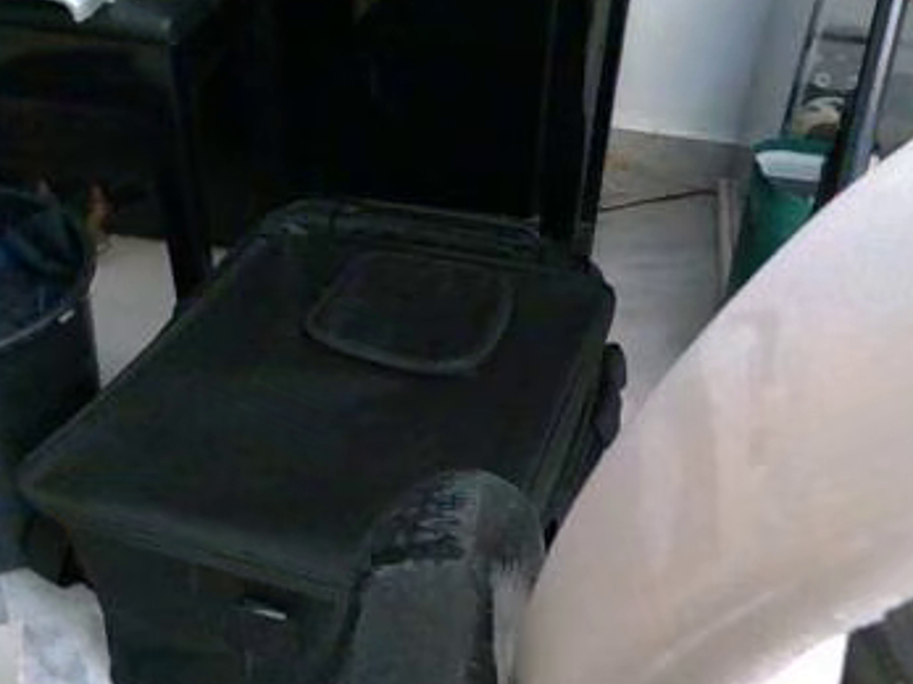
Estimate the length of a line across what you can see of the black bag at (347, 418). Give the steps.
Real size ≈ 52.5 cm
Edges: (96, 591), (580, 258)
Apparent size = √((580 - 96)² + (591 - 258)²) = 587 px
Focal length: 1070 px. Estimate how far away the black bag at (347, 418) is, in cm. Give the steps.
Distance = focal length · real size / apparent size = 1070 · 52.5 / 587 = 95.7 cm
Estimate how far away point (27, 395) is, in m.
0.87
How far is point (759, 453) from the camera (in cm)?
6.6
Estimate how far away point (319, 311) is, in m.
0.93
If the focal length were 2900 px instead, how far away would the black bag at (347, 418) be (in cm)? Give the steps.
Distance = focal length · real size / apparent size = 2900 · 52.5 / 587 = 259.4 cm
